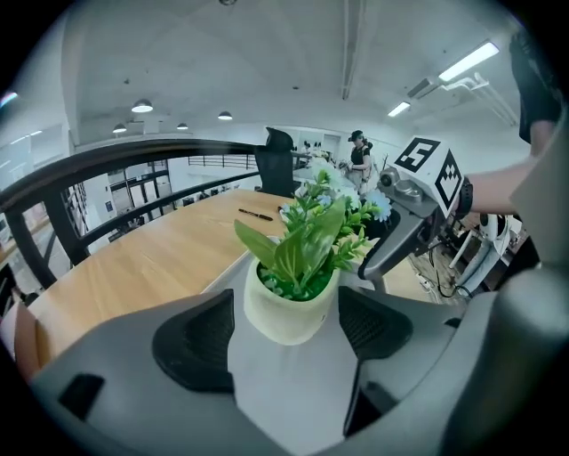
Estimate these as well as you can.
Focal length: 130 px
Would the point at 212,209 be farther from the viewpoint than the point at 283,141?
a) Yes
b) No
b
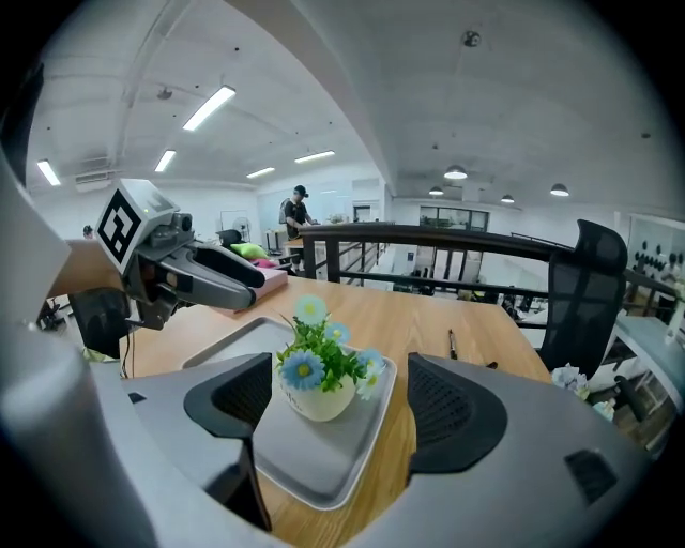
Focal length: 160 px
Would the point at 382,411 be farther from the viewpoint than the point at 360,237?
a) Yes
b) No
b
